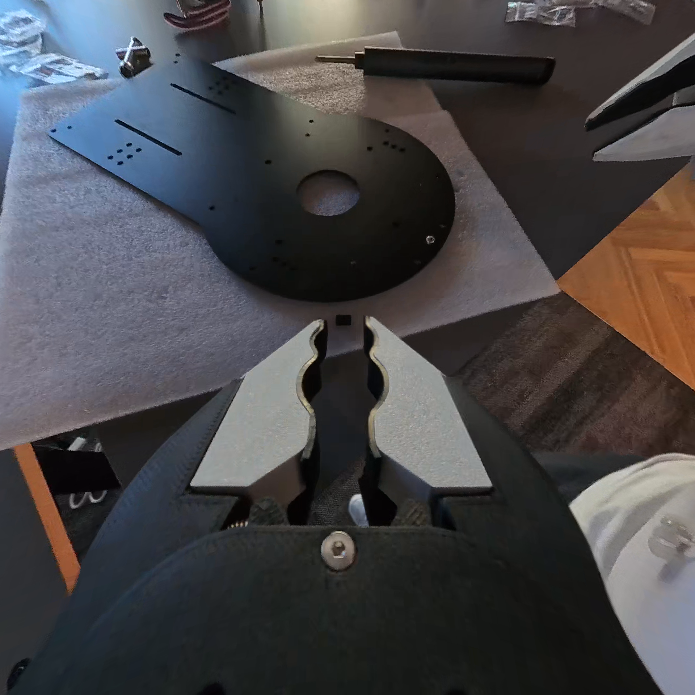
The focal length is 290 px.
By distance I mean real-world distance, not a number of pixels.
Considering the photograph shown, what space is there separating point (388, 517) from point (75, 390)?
0.162m

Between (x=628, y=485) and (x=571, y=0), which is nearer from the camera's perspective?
(x=628, y=485)

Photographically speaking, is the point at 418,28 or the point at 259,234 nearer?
the point at 259,234

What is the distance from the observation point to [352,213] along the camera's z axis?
179 mm

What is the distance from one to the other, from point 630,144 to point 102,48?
411mm

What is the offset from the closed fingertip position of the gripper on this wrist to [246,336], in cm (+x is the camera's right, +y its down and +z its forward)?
(-5.3, 0.9, 0.2)

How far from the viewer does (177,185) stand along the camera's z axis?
0.189 meters

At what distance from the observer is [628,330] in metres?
1.314

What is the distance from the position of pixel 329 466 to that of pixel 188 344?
9.5 centimetres

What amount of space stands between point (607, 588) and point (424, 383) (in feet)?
0.522

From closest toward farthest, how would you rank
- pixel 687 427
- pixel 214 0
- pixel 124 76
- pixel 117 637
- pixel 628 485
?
1. pixel 117 637
2. pixel 628 485
3. pixel 124 76
4. pixel 214 0
5. pixel 687 427

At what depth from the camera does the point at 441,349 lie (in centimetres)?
15.8

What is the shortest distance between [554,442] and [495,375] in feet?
1.061

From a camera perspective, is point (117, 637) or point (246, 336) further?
point (246, 336)

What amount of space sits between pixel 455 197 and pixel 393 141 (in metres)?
0.061

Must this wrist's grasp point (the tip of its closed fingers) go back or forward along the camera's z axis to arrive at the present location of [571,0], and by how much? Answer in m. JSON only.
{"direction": "forward", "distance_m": 0.143}

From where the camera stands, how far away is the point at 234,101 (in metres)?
0.222

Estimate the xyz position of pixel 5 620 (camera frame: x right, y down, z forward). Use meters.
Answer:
(-0.453, 0.361, 0.386)

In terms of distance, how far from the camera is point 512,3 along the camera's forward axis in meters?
0.294

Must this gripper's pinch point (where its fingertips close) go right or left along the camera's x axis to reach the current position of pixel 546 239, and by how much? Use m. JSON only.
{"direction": "right", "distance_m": 0.127}

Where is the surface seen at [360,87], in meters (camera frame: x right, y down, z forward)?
(0.010, -0.211, 0.236)

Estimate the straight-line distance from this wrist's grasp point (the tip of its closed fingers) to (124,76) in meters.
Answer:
0.291

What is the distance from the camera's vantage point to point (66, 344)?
15.2 centimetres

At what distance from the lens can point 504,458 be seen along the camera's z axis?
0.228 ft

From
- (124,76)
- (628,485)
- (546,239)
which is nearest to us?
(546,239)

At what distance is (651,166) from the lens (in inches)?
8.31

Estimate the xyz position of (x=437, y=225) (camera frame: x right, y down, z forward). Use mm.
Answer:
(54, -74, 176)
